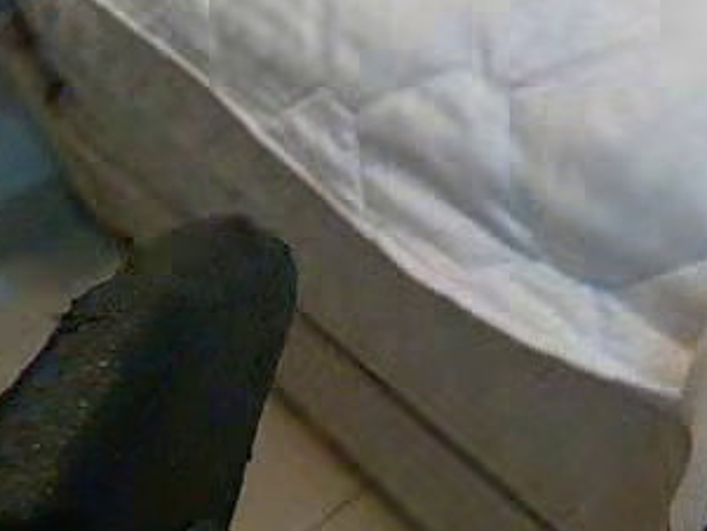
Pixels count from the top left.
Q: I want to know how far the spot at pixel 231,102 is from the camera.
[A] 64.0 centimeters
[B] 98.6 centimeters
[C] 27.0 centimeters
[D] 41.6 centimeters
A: A
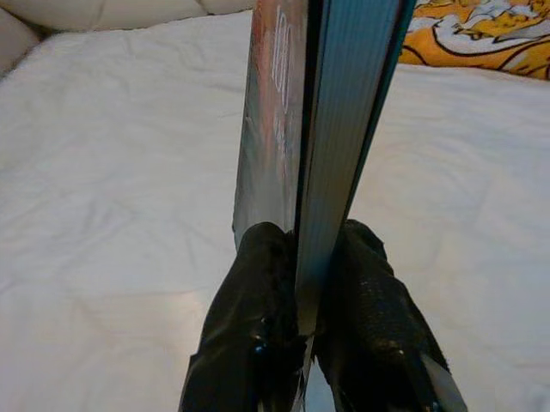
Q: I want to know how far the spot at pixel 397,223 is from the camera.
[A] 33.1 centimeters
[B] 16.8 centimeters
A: A
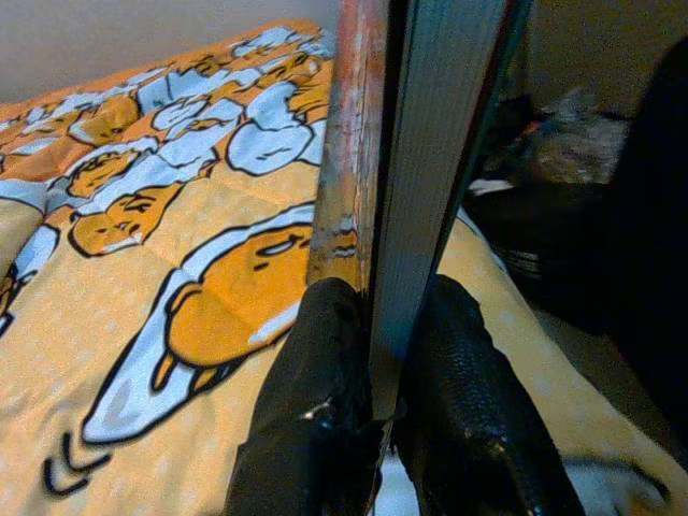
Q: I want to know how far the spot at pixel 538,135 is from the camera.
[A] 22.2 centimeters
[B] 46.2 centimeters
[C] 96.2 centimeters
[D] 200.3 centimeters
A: C
